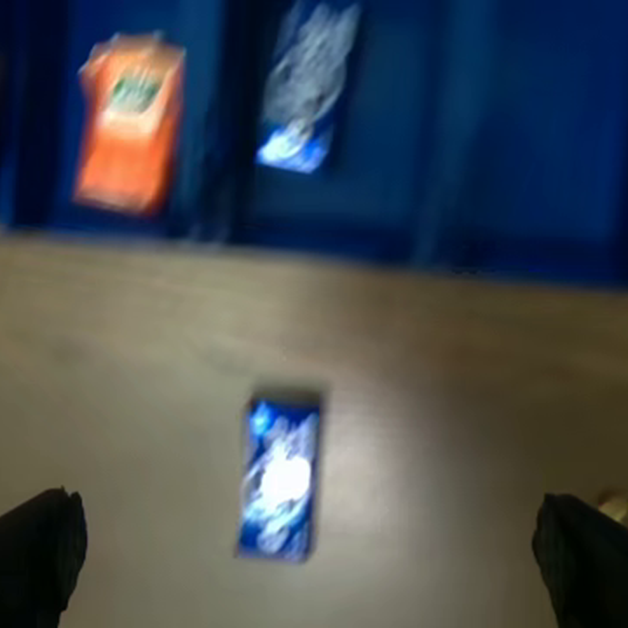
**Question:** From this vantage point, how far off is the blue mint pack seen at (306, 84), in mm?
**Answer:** 261mm, roughly.

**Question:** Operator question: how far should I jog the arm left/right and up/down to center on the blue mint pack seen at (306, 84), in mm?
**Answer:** Correction is 9mm to the left and 45mm up.

